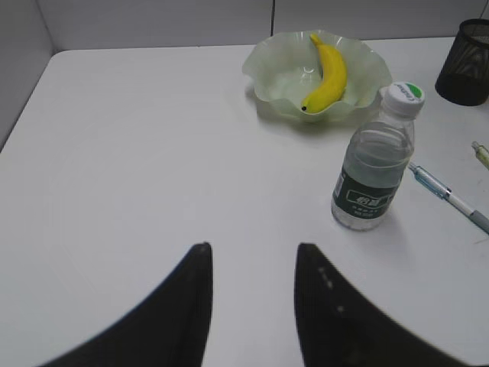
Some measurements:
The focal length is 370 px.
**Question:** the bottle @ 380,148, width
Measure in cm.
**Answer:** Around 5.4 centimeters

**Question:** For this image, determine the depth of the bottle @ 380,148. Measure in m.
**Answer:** Around 0.337 meters

